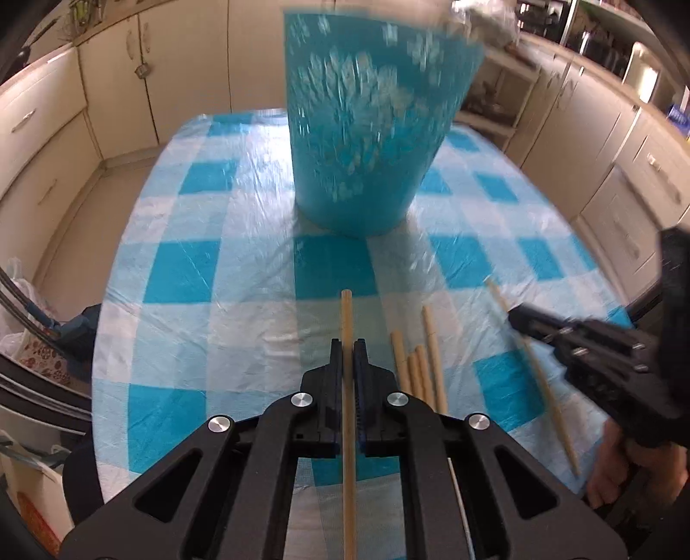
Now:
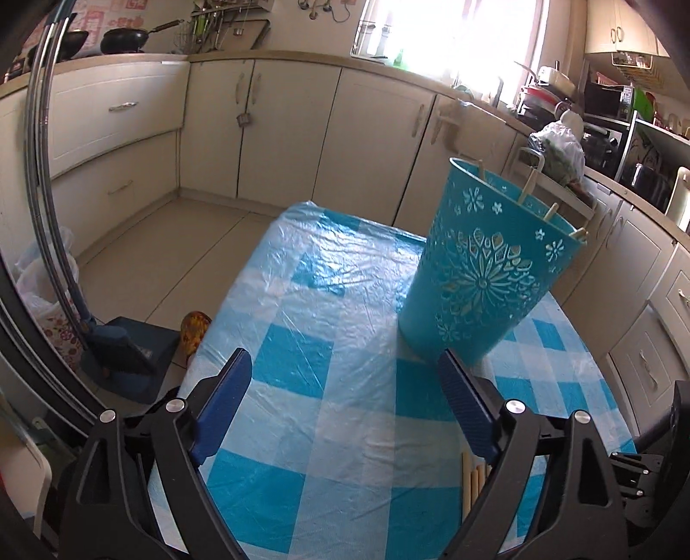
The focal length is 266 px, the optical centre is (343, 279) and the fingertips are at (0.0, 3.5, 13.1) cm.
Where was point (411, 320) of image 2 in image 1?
[300, 189]
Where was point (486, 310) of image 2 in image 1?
[363, 146]
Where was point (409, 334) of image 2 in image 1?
[304, 206]
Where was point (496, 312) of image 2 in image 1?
[378, 145]
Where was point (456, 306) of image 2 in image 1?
[328, 152]
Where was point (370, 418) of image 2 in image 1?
[266, 310]
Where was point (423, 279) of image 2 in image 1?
[294, 138]
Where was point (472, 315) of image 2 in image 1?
[350, 156]
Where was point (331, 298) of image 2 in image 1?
[219, 196]
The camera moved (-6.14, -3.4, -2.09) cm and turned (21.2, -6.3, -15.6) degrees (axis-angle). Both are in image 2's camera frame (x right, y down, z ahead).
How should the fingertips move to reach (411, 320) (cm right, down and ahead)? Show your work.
In image 1: (300, 189)
Lens distortion: small
Without the rotation = (300, 189) rotated by (-21.2, 6.3, 15.6) degrees = (342, 286)
Parallax in x = 342 - 411 = -69 px
Pixels from centre = 342 - 343 = -1 px
Depth = (focal length * move right - pixels from centre * move ahead) / parallax = (266 * (-6.14) - (-1) * (-2.09)) / (-69) = (-1633.24 - 2.09) / (-69) = -1635.33 / (-69) = 23.7 cm
Right of the camera ≈ 6.2 cm
Down from the camera ≈ 3.7 cm
From the fingertips = (right, down, depth) - fingertips = (6.2, 3.7, 23.7) - (0.0, 3.5, 13.1) = (6.2, 0.2, 10.6) cm
Between the fingers? no
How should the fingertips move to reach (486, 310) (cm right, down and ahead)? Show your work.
In image 1: (363, 146)
Lens distortion: too large to triangulate
Depth by eye ≈ 16.7 cm
Right of the camera ≈ 10.1 cm
Down from the camera ≈ 2.2 cm
From the fingertips = (right, down, depth) - fingertips = (10.1, 2.2, 16.7) - (0.0, 3.5, 13.1) = (10.1, -1.3, 3.6) cm
Between the fingers? no
